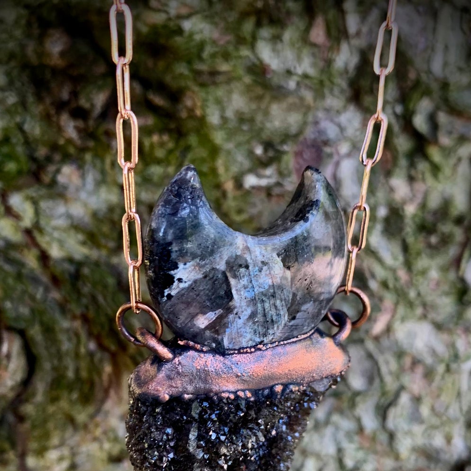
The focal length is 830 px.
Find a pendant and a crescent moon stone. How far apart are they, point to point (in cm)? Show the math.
Pendant: pixel (233, 349), depth ≈ 12.4 cm
Crescent moon stone: pixel (243, 266), depth ≈ 12.0 cm
Difference across the image ≈ 1.2 cm
Depth difference = 12.4 - 12.0 = 0.4 cm
Straight-line distance = √(difference across the image² + depth difference²) = √(1.2² + 0.4²) = 1.3 cm
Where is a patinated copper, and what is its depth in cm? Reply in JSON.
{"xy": [241, 366], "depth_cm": 12.3}
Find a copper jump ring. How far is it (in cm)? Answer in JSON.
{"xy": [127, 332], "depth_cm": 12.4}
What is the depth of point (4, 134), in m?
0.148
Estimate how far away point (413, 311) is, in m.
0.159
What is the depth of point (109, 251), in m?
0.157
